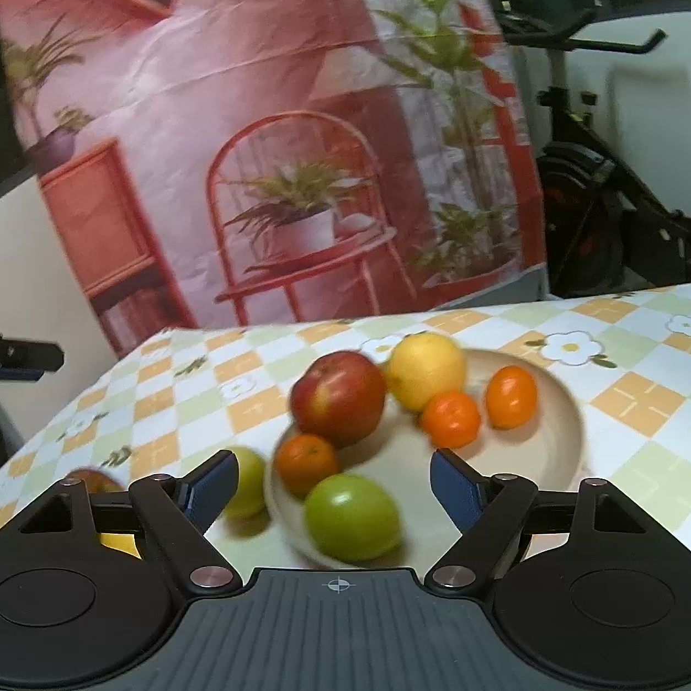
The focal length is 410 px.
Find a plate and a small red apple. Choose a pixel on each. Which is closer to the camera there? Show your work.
Plate: pixel (544, 450), depth ≈ 21.7 cm
Small red apple: pixel (339, 398), depth ≈ 25.1 cm
Compare the depths: 21.7 < 25.1
Closer to the camera: plate
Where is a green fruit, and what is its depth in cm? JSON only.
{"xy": [351, 517], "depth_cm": 18.0}
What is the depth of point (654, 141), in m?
0.841
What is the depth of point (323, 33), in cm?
72.4
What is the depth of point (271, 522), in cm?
24.6
